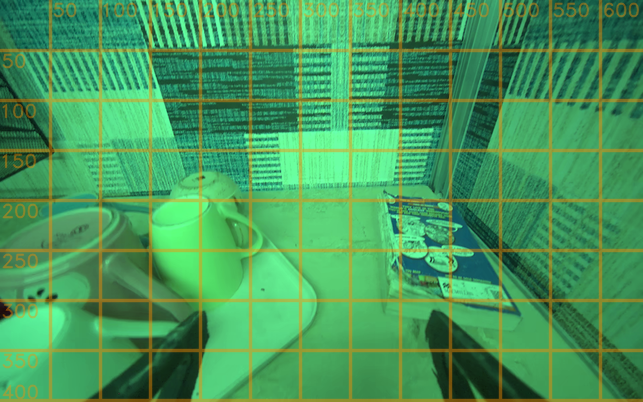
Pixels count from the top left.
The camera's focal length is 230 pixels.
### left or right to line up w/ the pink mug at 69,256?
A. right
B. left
B

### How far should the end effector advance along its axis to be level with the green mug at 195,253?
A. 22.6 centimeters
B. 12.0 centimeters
B

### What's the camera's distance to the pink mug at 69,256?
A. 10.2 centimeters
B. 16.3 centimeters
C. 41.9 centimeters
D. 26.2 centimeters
B

